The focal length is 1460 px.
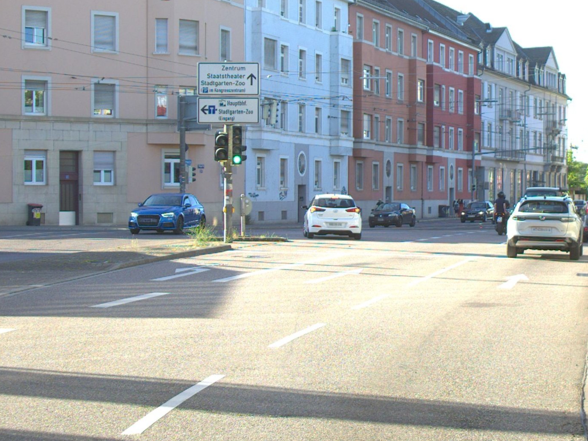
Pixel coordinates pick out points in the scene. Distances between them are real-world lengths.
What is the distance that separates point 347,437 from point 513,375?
3.63 meters

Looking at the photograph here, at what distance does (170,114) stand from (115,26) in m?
5.22

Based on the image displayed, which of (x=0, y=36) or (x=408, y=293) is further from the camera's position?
(x=0, y=36)

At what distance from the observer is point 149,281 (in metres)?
23.5

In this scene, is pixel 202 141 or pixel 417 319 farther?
pixel 202 141

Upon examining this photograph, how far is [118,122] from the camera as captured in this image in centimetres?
7323

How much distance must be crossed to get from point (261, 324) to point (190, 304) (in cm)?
268

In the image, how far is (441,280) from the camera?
25322mm

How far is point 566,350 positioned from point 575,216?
2095 centimetres

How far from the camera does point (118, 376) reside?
12044 millimetres

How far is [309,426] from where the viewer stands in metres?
9.42

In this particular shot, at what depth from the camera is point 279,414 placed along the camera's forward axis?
32.4 feet

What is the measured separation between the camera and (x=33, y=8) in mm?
70468

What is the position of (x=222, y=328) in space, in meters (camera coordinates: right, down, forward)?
(-0.77, 1.17, 15.87)

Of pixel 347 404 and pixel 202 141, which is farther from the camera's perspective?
pixel 202 141

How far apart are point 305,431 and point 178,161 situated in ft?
218

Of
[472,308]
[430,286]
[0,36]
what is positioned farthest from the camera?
[0,36]

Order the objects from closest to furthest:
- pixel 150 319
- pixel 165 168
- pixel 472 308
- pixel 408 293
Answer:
pixel 150 319
pixel 472 308
pixel 408 293
pixel 165 168

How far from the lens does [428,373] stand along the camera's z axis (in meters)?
12.3

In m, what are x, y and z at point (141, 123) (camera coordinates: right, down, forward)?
(-7.72, -4.85, 73.92)

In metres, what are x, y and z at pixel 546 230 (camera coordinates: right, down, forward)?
(6.06, 0.24, 35.05)

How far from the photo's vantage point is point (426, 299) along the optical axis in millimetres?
20932

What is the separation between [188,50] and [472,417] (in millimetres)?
65653
